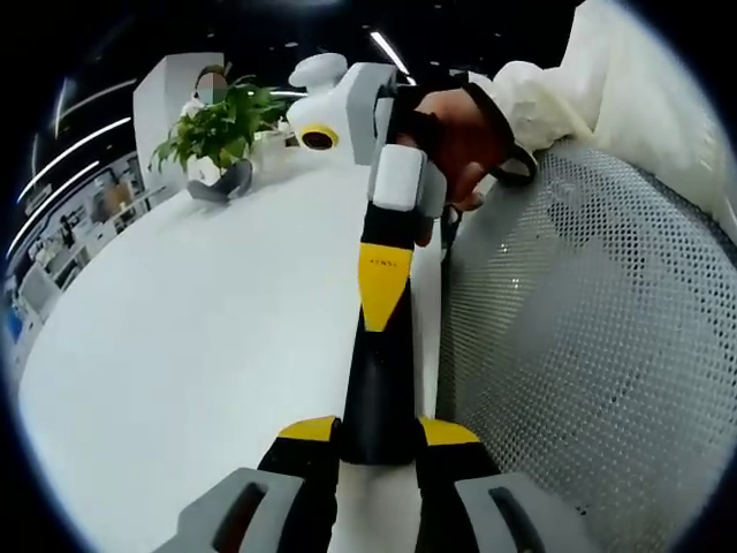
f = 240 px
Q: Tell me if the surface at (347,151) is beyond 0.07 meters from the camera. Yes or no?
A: yes
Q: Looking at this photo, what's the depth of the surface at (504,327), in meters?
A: 0.136 meters
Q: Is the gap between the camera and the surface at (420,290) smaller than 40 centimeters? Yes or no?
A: yes
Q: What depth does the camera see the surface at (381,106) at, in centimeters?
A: 10.2 centimeters
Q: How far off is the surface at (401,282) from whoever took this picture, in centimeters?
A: 11.2 centimeters
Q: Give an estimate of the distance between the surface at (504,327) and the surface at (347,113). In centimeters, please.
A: 16.4 centimeters
